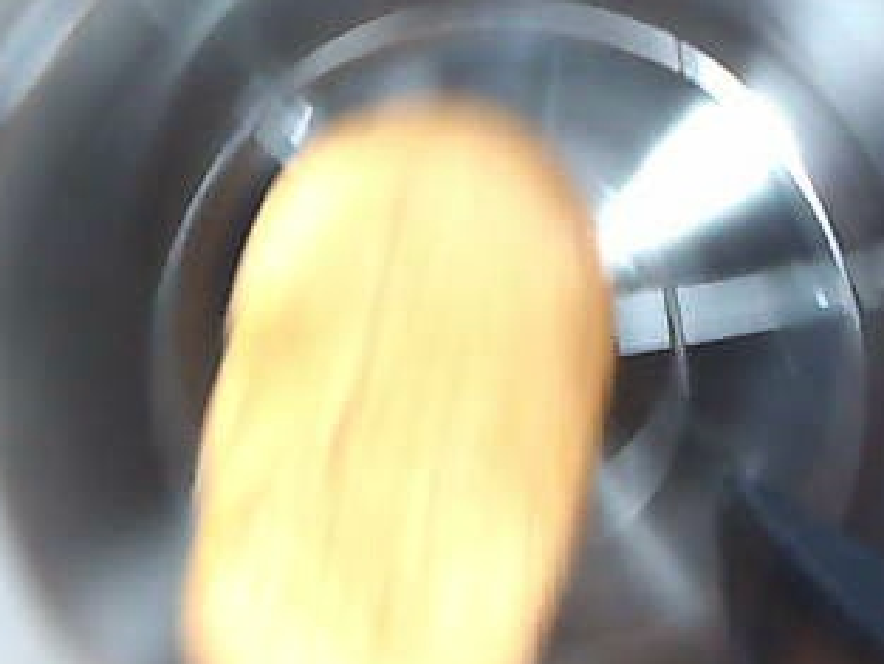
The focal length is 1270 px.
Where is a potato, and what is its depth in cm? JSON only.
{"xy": [399, 453], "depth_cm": 15.6}
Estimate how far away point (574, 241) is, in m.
0.168
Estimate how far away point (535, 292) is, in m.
0.162
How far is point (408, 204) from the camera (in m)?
0.164
